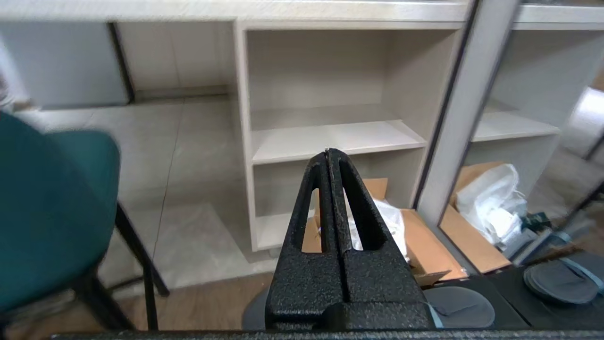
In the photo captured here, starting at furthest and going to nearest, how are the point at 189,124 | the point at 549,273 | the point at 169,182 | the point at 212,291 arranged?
the point at 189,124 → the point at 169,182 → the point at 212,291 → the point at 549,273

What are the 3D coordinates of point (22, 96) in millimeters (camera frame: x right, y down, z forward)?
(-1918, -511, 2060)

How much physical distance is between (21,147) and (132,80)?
226.8 cm

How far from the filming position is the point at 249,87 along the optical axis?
3.345 ft

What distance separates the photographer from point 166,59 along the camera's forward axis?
2190 millimetres

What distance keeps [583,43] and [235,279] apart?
4.472 feet

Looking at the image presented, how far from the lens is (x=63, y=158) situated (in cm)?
32.2

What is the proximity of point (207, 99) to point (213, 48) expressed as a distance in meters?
0.37

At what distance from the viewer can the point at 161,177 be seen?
4.814 feet

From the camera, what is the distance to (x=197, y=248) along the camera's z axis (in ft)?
3.68

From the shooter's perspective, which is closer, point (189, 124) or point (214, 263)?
point (214, 263)

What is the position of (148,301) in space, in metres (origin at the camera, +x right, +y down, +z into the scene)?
(-0.381, 0.321, 0.743)

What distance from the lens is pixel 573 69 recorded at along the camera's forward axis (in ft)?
3.26

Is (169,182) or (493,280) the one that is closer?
(493,280)

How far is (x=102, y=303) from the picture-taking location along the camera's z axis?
0.47m

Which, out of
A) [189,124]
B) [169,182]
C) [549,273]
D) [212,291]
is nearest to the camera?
[549,273]

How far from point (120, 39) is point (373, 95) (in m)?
1.85

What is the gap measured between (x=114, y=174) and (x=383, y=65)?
36.45 inches

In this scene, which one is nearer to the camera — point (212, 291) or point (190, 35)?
point (212, 291)

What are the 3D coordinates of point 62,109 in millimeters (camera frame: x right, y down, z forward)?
(-1660, -424, 2071)

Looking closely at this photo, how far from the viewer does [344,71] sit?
107.9 centimetres

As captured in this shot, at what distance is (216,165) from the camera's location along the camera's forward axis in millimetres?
1573

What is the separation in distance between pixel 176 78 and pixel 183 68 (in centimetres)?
9.4
